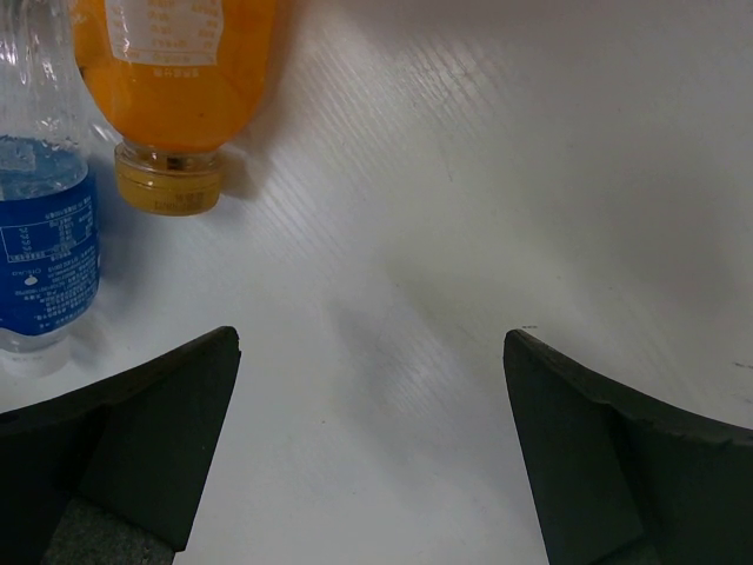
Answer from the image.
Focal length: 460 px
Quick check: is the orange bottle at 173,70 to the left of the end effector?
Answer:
yes
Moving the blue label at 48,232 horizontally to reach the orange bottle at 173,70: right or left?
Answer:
right
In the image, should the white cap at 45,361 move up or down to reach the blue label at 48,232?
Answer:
up
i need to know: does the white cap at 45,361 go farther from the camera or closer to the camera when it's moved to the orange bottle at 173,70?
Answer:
closer
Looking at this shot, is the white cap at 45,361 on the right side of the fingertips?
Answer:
no
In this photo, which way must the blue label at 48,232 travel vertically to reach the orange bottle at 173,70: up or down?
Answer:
up
